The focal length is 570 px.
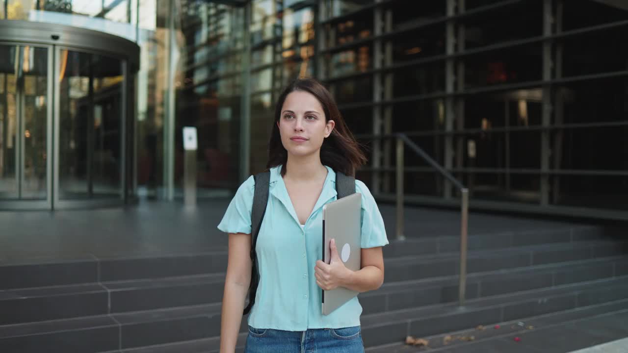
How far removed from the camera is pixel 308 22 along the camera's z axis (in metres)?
11.4

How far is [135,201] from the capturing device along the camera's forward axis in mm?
9484

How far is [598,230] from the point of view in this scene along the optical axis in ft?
21.9

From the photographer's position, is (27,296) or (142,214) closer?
(27,296)

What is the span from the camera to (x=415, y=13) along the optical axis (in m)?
9.37

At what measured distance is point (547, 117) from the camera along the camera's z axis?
7.59 m

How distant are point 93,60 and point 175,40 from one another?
8.79 ft

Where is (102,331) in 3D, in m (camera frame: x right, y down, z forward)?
(-1.29, 0.95, 3.47)

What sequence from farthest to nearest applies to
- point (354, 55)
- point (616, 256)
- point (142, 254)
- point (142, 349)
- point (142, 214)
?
1. point (354, 55)
2. point (142, 214)
3. point (616, 256)
4. point (142, 254)
5. point (142, 349)

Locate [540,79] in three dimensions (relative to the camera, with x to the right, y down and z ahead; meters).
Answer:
(3.06, -1.31, 7.68)

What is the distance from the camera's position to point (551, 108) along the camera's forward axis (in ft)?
24.8

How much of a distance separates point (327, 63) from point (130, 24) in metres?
3.71

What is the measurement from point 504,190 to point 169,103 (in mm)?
6341

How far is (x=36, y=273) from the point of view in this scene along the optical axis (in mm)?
3881

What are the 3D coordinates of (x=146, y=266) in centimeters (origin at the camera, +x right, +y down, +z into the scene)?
(-123, 67, 420)

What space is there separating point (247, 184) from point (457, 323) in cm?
326

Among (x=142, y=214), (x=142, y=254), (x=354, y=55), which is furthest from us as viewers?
(x=354, y=55)

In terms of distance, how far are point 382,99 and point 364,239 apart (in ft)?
27.6

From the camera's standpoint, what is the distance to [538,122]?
7.73m

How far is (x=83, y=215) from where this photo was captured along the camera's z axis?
7.58m

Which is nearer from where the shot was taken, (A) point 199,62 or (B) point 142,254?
(B) point 142,254

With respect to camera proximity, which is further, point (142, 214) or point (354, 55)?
point (354, 55)

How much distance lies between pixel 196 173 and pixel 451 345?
25.6ft
